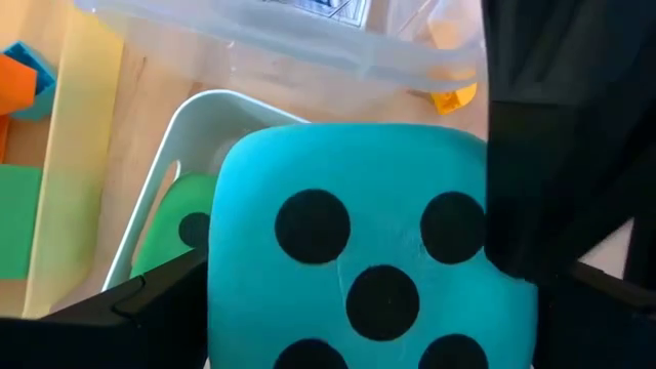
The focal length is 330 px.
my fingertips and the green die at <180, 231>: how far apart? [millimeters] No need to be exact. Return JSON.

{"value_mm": 90}

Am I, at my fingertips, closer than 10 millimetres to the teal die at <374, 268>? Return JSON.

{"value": false}

